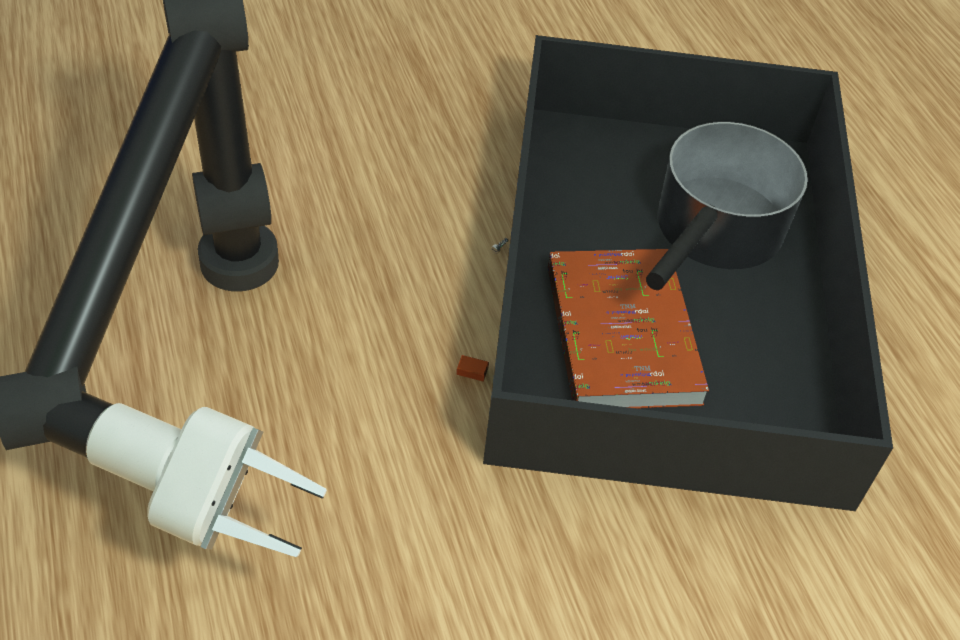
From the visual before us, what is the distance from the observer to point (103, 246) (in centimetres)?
114.7

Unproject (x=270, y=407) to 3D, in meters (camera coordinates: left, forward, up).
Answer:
(0.229, 1.303, -0.096)

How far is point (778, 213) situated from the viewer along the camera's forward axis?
4.655 ft

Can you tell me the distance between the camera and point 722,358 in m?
1.390

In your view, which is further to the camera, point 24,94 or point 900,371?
point 24,94

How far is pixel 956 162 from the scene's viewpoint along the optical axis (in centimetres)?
165.1

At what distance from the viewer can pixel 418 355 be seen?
4.477 ft

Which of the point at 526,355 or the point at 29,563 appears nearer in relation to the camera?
the point at 29,563

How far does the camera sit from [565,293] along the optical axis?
4.596ft

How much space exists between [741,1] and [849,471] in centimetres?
92.1

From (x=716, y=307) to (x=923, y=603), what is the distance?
416 millimetres

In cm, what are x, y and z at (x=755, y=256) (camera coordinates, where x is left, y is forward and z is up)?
(-34.0, 147.2, 7.8)

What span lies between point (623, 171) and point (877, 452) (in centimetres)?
55.7

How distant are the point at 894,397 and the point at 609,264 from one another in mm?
363

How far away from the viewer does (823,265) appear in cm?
148.6

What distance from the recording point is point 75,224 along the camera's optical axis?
1458 mm

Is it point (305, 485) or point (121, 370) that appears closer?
point (305, 485)

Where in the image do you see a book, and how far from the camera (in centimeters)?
(624, 331), 136.9 centimeters

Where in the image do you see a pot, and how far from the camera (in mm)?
(730, 184), 1579 mm
